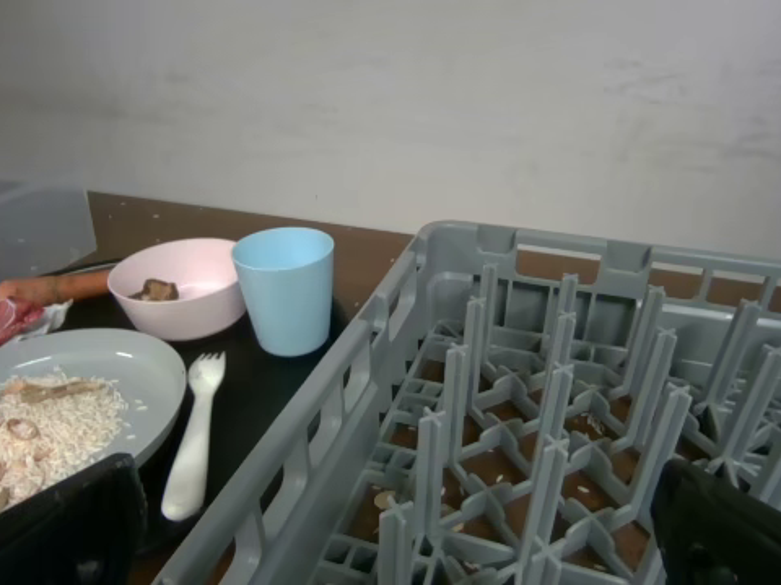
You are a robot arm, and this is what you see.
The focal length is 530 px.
Question: If you want to line up with the white fork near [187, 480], is it a left or a right move?
Answer: left

Question: Is the light blue cup left or right of the robot hand?
Answer: left

Question: How far to the side of the end effector does the small white bowl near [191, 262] lie?
Answer: left by 19.1 centimetres

